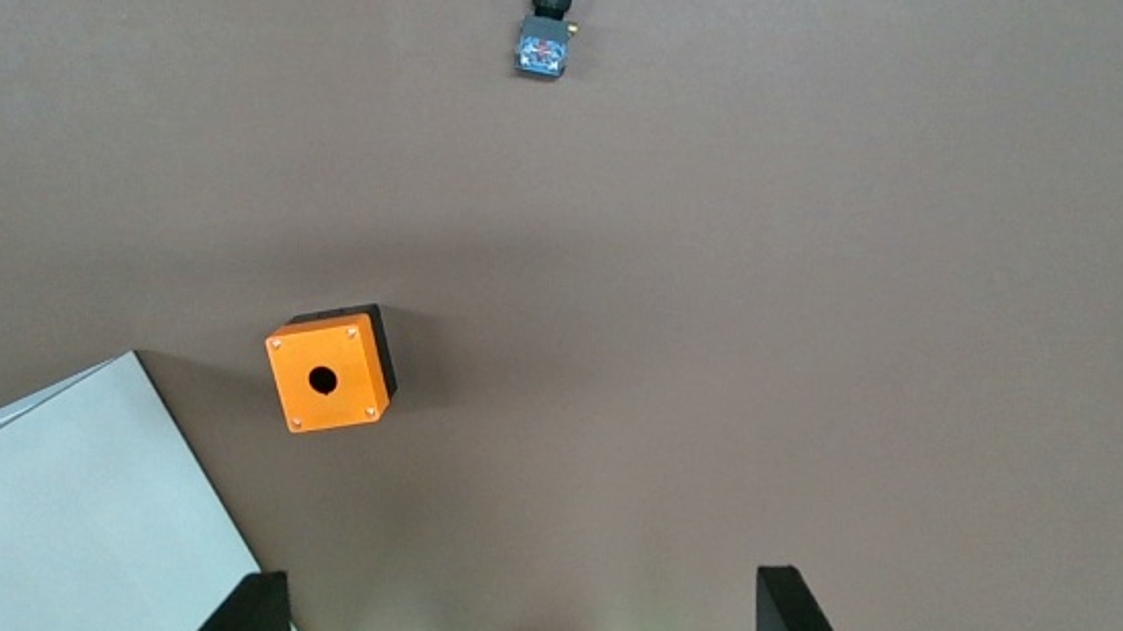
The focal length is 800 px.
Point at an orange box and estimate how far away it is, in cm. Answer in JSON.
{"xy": [333, 371], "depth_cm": 59.7}
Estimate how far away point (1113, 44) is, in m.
0.59
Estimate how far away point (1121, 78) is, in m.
0.60
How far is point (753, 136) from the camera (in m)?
0.61
